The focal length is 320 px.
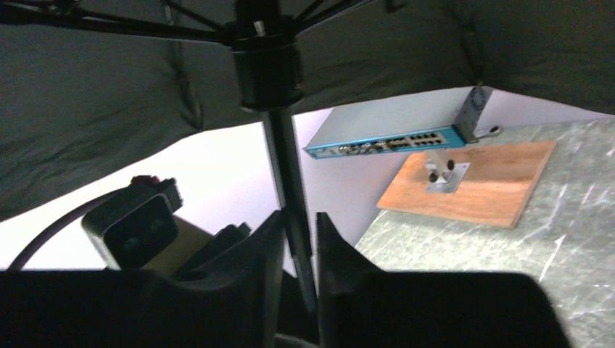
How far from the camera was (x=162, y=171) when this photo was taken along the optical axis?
76.7 cm

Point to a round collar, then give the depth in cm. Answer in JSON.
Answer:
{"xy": [267, 72], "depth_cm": 10.7}

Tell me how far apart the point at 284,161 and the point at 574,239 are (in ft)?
1.938

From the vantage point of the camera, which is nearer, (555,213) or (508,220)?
(555,213)

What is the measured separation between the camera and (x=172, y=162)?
2.533 ft

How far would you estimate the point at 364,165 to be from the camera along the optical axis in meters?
1.007

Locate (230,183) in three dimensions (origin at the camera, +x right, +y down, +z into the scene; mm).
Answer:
(-219, 30, 838)

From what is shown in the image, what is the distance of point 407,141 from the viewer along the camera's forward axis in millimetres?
539

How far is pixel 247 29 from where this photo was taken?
103mm

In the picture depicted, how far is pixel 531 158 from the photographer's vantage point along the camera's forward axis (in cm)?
66.1

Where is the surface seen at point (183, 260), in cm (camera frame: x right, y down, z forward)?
(-8.7, 5.9, 20.9)

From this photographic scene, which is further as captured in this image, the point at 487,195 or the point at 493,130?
the point at 493,130

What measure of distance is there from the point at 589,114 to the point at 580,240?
0.973 ft

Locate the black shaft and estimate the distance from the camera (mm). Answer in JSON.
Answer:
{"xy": [290, 188], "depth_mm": 126}

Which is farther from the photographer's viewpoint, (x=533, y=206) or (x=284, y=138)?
(x=533, y=206)

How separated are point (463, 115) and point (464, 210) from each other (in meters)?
0.326

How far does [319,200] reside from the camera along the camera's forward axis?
0.946 metres

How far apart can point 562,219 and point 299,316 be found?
22.53 inches

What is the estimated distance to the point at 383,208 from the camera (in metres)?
0.961
